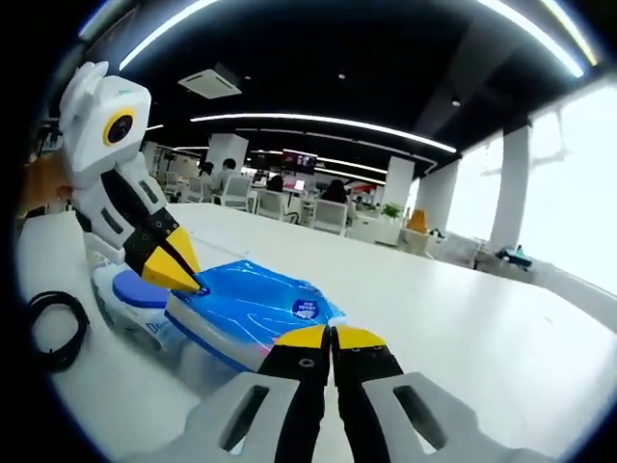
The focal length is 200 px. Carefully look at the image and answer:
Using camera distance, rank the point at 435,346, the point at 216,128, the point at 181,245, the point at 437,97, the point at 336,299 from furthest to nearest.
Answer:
the point at 216,128 > the point at 437,97 > the point at 336,299 > the point at 435,346 > the point at 181,245

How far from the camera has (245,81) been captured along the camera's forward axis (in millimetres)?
2682

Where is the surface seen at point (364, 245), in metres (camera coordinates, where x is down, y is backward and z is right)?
(0.043, -0.880, 0.156)

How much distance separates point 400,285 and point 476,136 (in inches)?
167.67

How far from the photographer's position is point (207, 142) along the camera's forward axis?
14.539 feet

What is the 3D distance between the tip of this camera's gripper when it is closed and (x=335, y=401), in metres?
0.10

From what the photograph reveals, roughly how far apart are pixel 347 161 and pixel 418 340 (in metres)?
5.25

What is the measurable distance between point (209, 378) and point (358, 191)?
5.25 meters

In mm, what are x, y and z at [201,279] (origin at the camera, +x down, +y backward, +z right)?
(36, -144, -105)

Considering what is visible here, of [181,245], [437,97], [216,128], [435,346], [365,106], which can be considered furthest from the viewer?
[216,128]

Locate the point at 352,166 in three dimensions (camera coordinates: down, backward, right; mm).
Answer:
(-1775, -5051, 606)

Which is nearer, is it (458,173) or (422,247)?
(422,247)

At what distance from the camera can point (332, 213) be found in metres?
2.63

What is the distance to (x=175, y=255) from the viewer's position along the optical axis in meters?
0.13

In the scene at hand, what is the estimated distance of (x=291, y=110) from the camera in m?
3.75

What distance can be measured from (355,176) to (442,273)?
472.6 cm

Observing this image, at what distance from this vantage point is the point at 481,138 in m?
2.84

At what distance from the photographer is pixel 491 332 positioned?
28.6 centimetres

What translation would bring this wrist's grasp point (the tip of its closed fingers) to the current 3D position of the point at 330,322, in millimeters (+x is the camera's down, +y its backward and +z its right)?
(8, -14, -10)

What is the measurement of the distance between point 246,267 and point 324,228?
252.2cm

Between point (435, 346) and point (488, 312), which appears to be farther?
point (488, 312)

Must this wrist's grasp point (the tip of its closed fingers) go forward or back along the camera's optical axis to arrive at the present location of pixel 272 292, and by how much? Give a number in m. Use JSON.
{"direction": "forward", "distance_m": 0.027}

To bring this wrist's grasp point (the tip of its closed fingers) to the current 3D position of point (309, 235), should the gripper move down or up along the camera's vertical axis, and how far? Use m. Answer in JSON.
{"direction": "up", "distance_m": 0.054}

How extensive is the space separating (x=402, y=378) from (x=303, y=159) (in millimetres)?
3442

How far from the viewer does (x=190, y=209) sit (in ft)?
2.61

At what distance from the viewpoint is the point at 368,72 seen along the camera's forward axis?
2340 mm

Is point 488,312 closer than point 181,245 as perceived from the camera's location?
No
